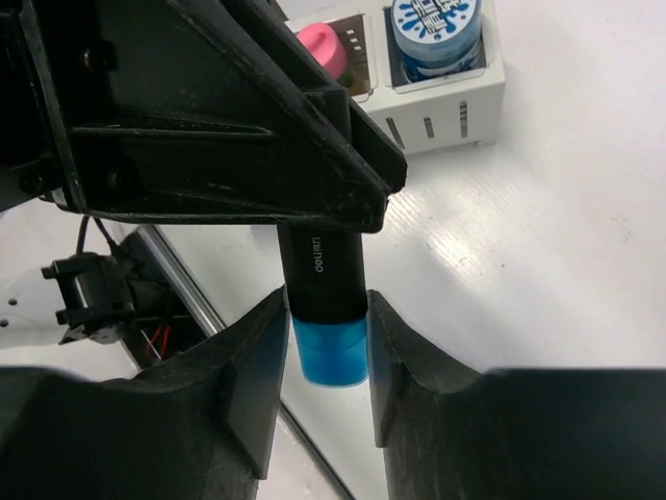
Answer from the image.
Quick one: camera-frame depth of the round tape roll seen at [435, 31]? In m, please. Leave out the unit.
0.288
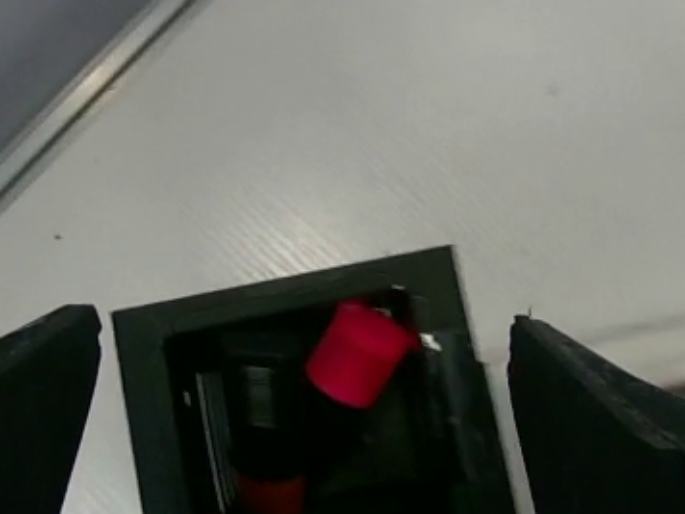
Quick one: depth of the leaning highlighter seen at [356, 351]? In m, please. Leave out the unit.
0.255
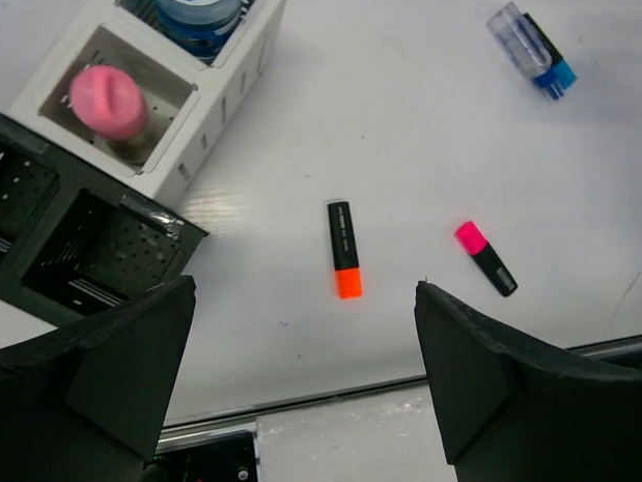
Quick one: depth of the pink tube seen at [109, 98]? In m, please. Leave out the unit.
0.255
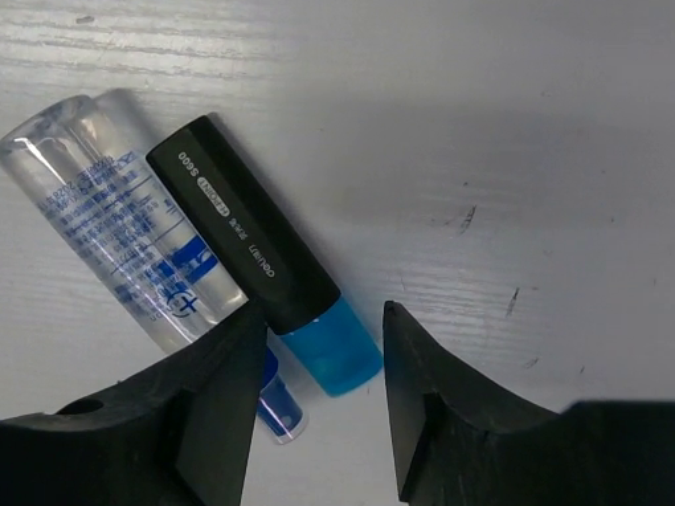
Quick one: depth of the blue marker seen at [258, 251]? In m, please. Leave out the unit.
0.163
